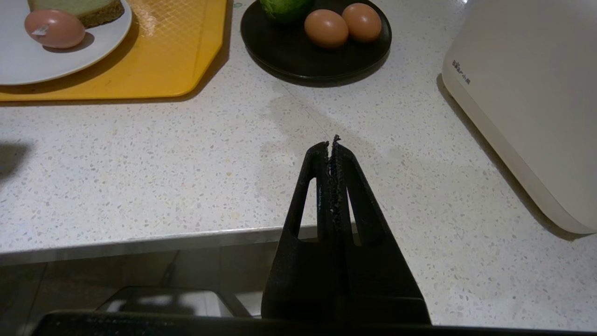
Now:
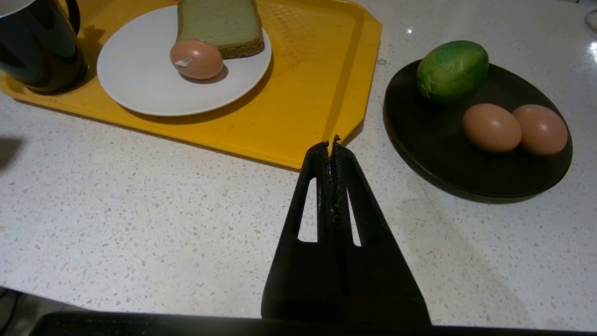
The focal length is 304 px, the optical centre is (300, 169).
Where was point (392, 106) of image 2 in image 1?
[251, 35]
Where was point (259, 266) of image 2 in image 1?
[156, 176]
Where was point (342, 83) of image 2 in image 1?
[203, 26]
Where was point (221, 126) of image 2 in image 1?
[98, 83]
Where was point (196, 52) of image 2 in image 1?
[51, 20]
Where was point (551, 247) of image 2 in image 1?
[387, 103]
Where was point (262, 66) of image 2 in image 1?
[124, 26]
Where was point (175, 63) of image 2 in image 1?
[32, 34]
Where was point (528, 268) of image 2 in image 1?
[373, 121]
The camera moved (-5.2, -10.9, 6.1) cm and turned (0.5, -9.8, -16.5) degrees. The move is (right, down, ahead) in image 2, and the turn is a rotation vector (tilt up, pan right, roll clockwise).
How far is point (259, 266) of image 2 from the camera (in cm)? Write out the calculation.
Match in image 1: (156, 176)
Lens distortion: small
With the camera's turn undone = (156, 176) rotated by (-0.5, 9.8, 16.5) degrees = (218, 147)
Parallax in y = 147 − 266 = -119 px
Pixels from centre = 147 − 169 = -22 px
Depth = (focal length × move down − pixels from centre × move ahead) ÷ parallax = (304 × (-10.9) − (-22) × 6.1) ÷ (-119) = (-3313.6 − (-134.2)) ÷ (-119) = -3179.4 ÷ (-119) = 26.7 cm
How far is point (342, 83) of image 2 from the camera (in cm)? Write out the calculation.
Match in image 1: (203, 26)
Lens distortion: small
With the camera's turn undone = (203, 26) rotated by (-0.5, 9.8, 16.5) degrees = (300, 19)
Parallax in y = 19 − 83 = -64 px
Pixels from centre = 19 − 169 = -150 px
Depth = (focal length × move down − pixels from centre × move ahead) ÷ parallax = (304 × (-10.9) − (-150) × 6.1) ÷ (-64) = (-3313.6 − (-915)) ÷ (-64) = -2398.6 ÷ (-64) = 37.5 cm
